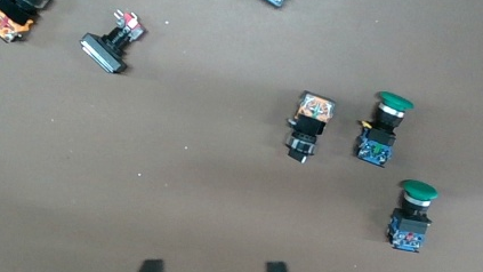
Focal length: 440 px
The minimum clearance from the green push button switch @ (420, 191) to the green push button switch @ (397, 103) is 8.9cm.
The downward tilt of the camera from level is 75°.
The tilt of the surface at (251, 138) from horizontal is 0°.
